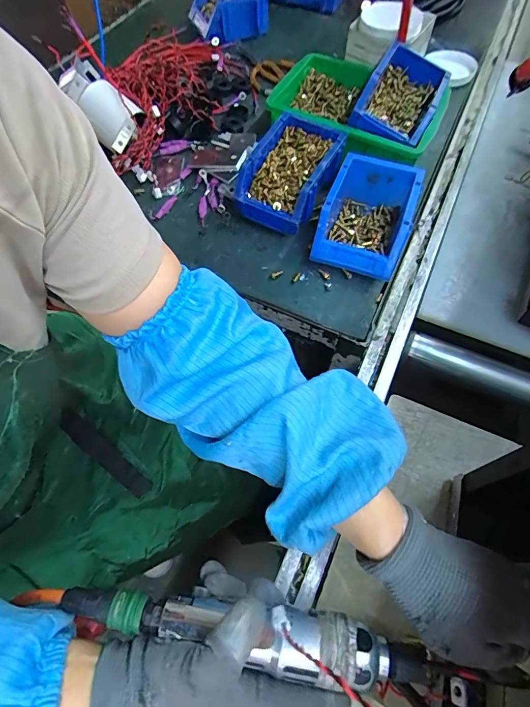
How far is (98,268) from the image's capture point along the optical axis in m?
0.220

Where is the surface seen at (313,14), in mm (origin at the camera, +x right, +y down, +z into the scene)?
(108, -763, 866)

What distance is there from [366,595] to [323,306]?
320mm

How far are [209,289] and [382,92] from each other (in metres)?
0.537

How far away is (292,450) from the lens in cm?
24.4

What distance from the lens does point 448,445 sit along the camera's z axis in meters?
0.432

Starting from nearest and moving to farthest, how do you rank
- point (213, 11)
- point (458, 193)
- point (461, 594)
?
1. point (461, 594)
2. point (458, 193)
3. point (213, 11)

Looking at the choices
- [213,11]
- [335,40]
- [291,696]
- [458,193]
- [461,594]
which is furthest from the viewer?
[335,40]

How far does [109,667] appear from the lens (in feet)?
0.833

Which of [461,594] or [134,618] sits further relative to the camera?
[134,618]

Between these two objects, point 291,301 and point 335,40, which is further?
point 335,40

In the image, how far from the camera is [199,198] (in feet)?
1.922

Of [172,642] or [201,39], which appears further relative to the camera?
[201,39]

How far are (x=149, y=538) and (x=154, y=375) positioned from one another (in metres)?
0.402

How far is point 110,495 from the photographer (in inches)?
20.81

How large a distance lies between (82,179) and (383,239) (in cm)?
41.4

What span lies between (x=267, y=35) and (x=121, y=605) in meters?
1.090

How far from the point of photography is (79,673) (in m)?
0.252

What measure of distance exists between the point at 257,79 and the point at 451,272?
1.741ft

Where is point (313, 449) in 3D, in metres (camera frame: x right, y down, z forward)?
(0.033, 0.065, 0.258)

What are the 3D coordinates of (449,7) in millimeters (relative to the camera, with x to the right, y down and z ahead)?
(489, -918, 1021)

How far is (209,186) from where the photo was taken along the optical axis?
1.937 ft

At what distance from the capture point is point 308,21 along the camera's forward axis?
34.35 inches
